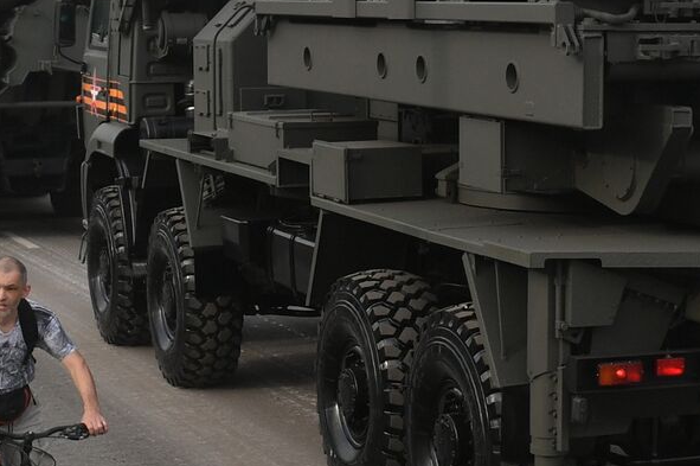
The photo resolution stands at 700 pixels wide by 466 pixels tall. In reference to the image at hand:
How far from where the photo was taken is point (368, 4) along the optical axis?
903 centimetres

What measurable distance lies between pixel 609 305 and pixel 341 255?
8.74ft

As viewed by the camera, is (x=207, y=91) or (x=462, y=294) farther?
(x=207, y=91)

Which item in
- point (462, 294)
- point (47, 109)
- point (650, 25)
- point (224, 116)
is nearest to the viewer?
point (650, 25)

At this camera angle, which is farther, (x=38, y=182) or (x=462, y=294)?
(x=38, y=182)

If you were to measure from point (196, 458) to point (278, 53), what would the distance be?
2441 mm

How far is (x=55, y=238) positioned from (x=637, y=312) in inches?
531

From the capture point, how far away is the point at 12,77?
1939 cm

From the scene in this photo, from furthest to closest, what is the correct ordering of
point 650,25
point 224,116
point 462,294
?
point 224,116, point 462,294, point 650,25

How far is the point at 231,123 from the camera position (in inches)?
435

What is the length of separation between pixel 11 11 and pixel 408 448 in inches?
490

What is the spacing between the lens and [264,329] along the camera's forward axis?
14.1 metres

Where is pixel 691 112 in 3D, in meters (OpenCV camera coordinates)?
(1.42, -0.50, 7.31)

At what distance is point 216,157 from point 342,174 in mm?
2531

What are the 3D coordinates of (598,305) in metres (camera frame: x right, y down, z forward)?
(1.02, 0.30, 7.20)

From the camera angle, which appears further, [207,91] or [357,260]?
[207,91]

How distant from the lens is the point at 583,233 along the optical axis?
25.4 feet

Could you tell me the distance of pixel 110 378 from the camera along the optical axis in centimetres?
1239

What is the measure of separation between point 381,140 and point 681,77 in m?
2.73

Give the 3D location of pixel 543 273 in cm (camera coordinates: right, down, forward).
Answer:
(79, 17, 721)

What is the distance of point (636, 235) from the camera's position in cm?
770

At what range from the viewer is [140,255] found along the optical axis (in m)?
13.1

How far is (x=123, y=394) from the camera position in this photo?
1189cm
